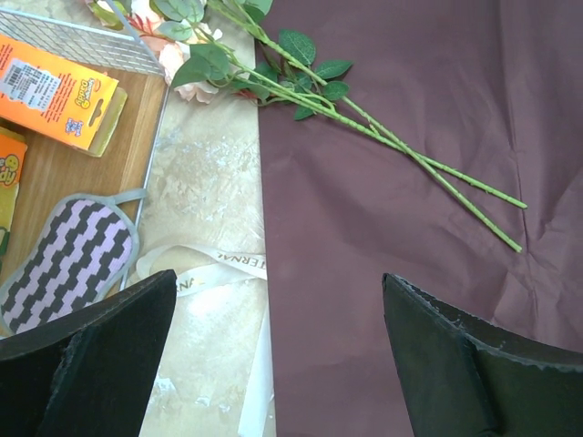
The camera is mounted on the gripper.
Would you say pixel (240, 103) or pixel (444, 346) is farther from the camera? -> pixel (240, 103)
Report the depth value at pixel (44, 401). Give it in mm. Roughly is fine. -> 70
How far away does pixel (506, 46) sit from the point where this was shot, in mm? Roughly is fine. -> 384
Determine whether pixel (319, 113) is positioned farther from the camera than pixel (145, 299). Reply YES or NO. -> YES.
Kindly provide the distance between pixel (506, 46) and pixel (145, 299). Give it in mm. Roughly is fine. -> 443
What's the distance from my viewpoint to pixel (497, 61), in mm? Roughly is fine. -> 382
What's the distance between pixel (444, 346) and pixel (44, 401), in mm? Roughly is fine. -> 89
